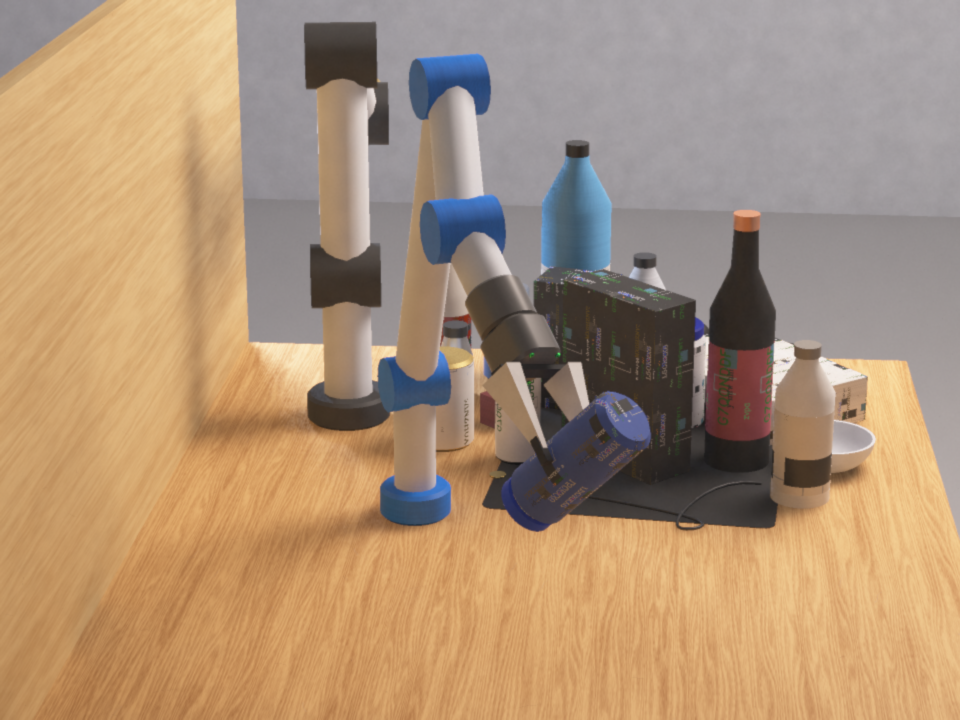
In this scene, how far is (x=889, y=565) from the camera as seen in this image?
2.265 meters

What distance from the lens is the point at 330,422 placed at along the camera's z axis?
262.2 centimetres

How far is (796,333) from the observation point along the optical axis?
5089 mm

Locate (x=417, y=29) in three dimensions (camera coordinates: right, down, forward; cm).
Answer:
(-17.4, -92.0, 600.0)

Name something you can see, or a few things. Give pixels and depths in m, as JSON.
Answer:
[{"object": "bottle", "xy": [803, 431], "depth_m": 2.371}]

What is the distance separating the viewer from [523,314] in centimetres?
195.1

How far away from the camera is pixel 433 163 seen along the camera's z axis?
6.758 ft

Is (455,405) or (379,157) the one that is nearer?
(455,405)

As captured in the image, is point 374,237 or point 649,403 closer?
point 649,403

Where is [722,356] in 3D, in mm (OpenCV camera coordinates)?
(277, -4, 2461)

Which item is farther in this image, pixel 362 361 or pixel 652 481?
pixel 362 361

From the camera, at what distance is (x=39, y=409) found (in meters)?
1.951

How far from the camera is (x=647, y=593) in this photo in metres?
2.202

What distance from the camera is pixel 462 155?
6.702 ft

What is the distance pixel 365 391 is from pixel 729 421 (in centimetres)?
45.6

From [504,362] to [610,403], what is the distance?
0.122 metres

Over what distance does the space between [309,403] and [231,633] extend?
1.861ft

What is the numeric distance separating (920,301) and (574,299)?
117.55 inches
